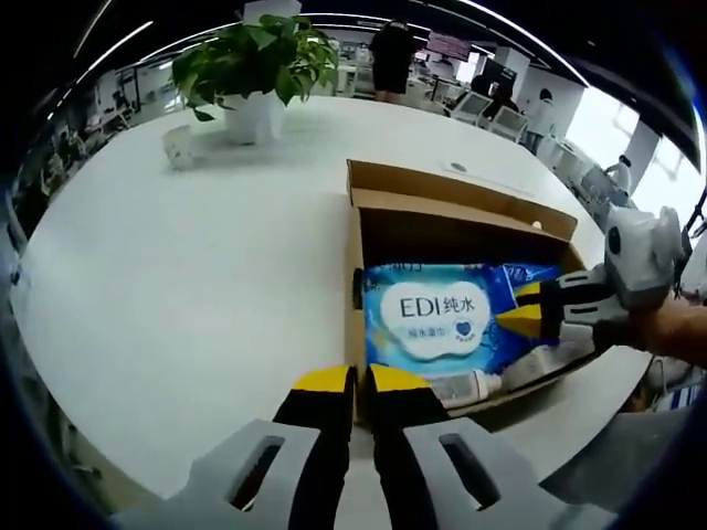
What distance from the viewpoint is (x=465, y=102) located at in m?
1.89

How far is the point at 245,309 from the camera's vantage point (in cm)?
20.8

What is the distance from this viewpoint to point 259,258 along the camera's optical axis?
0.25m

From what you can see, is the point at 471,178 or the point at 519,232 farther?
the point at 471,178

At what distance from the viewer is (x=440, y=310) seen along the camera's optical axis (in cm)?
20.2

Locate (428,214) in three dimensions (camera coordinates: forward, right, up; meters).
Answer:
(0.195, 0.058, 0.042)

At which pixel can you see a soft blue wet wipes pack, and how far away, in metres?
(436, 315), 0.199 metres

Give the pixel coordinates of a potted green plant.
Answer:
[252, 69]

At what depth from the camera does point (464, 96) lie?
1.85 metres

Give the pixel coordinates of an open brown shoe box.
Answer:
(458, 186)

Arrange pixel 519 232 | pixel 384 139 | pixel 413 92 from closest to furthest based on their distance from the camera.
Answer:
pixel 519 232 → pixel 384 139 → pixel 413 92

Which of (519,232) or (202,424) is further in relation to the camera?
(519,232)

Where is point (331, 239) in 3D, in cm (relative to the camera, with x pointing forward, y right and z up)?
(28.2, -3.7, 2.8)

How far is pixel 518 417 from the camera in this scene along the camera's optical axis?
0.16 meters

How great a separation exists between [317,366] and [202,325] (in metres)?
0.12

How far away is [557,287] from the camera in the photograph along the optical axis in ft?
0.54

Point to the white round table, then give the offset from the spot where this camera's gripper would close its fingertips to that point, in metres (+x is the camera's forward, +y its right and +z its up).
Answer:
(188, 287), offset (0.085, -0.193, 0.022)

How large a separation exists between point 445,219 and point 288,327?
0.17m

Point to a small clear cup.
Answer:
[176,148]

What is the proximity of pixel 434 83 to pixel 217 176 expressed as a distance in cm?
344.3

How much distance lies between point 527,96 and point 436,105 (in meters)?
4.49

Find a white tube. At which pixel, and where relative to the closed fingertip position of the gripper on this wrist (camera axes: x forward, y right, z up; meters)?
(477,382), offset (0.021, 0.091, -0.041)

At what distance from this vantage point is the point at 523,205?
324mm
